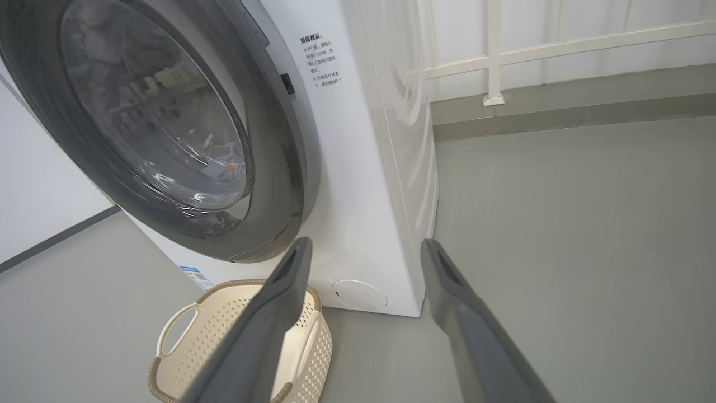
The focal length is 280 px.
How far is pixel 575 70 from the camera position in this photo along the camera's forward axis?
2.870 ft

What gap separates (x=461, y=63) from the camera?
0.863m

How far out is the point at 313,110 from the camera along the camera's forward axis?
27.3 cm

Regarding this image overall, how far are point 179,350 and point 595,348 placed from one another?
0.652 m

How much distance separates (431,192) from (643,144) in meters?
0.577

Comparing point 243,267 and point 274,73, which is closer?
point 274,73

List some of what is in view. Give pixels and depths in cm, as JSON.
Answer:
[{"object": "cream basket", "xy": [173, 364], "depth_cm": 44.5}, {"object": "clothes", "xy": [223, 157], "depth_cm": 44.6}, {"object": "washing machine", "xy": [369, 184], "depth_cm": 31.2}, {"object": "white railing", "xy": [494, 62], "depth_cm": 85.2}]

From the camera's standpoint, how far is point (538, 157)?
0.739 m

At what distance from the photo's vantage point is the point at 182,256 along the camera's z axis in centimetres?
58.1

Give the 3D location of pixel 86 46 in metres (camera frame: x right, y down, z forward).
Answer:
(-0.323, -0.184, 0.304)

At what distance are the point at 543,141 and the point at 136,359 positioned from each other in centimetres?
118.4

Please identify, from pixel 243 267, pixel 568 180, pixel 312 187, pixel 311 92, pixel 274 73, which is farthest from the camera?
pixel 568 180

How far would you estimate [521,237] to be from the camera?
0.557 m

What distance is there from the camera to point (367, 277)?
0.427 meters

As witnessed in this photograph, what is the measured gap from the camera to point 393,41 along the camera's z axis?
1.111ft

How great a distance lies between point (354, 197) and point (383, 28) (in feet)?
0.636

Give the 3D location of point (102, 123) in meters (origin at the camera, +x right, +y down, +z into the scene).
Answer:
(-0.392, -0.118, 0.401)

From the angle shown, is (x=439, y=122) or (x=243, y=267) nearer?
(x=243, y=267)
